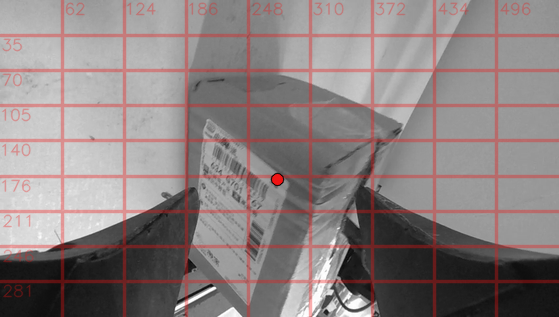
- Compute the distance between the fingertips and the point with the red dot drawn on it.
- Estimated at 0.7 cm.
